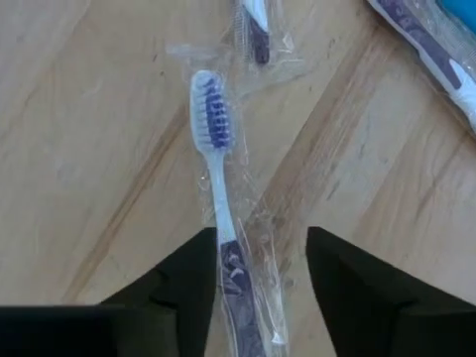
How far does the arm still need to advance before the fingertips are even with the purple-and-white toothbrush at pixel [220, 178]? around 2.3 cm
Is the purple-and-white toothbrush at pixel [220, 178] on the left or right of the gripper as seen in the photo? left
